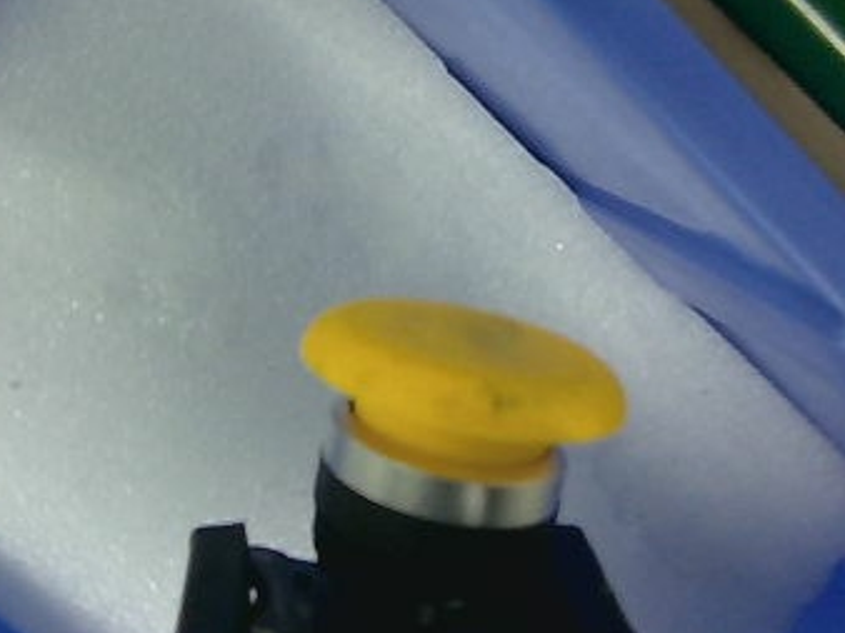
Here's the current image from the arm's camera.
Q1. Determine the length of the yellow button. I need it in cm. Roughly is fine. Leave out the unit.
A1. 4

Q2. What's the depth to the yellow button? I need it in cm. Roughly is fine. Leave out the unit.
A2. 14

